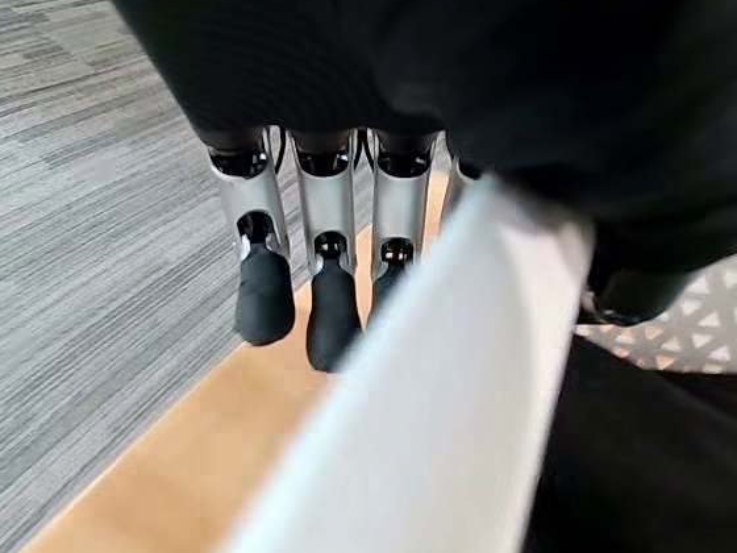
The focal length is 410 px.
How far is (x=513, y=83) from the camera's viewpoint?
5.0 centimetres

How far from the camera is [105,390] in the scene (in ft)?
1.59

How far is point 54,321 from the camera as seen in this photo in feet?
1.69

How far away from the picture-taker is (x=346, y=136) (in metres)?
0.10

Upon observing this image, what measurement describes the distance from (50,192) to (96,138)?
136 millimetres

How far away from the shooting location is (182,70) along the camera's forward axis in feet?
0.23

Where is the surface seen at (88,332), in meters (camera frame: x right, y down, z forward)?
(-0.352, 0.071, 0.520)

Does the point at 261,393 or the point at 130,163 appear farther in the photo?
the point at 130,163

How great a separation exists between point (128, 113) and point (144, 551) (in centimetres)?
81.6

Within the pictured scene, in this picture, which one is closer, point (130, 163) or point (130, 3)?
point (130, 3)

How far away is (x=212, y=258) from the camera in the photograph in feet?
2.11

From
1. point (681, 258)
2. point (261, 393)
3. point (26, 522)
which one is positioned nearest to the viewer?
point (681, 258)

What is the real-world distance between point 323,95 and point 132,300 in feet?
1.93

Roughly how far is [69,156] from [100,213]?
0.418ft

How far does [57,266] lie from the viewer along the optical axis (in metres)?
0.56

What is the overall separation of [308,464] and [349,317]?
0.278 ft

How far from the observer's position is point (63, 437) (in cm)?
44.5

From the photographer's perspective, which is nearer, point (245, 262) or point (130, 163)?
point (245, 262)

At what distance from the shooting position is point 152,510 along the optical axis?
0.442 ft

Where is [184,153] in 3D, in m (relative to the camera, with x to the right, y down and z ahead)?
(-0.323, -0.215, 0.752)

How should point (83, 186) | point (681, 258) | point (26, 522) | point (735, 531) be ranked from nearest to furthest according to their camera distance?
point (681, 258) → point (735, 531) → point (26, 522) → point (83, 186)

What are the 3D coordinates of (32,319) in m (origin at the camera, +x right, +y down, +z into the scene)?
(-0.412, 0.053, 0.509)
